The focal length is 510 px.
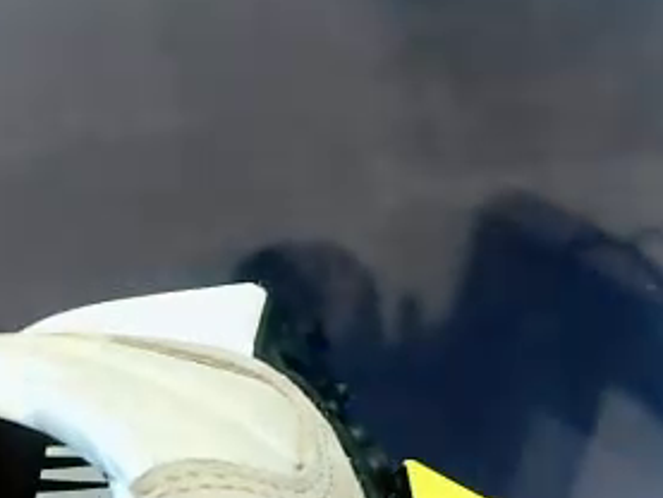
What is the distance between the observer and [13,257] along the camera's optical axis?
202 millimetres

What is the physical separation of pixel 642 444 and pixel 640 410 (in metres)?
0.022

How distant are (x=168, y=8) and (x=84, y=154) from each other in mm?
87

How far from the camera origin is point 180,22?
231 millimetres

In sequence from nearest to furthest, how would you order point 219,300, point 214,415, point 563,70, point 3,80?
point 214,415 < point 219,300 < point 3,80 < point 563,70

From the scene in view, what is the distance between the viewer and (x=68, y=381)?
7.6cm

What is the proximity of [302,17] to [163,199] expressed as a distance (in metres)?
0.116

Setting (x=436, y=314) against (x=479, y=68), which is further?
(x=479, y=68)

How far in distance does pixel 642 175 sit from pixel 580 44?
92mm

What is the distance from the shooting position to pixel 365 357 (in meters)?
0.223

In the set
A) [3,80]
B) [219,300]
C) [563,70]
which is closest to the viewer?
[219,300]

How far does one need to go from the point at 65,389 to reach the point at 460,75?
0.788ft

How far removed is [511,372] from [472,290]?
0.046m

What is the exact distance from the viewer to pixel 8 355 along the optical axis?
80 millimetres

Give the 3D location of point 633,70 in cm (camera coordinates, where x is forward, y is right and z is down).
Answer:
(27.8, 19.8, -12.3)

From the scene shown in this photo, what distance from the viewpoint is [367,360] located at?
223 mm

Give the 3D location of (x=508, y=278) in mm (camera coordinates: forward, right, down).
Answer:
(240, 88, 14)

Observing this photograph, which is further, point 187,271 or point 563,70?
point 563,70

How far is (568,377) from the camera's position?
0.239 metres

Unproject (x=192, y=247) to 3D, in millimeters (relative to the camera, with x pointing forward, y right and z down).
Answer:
(217, -61, -1)

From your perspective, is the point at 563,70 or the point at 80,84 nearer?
the point at 80,84

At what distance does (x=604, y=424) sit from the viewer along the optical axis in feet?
0.782

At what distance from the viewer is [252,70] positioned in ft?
0.764
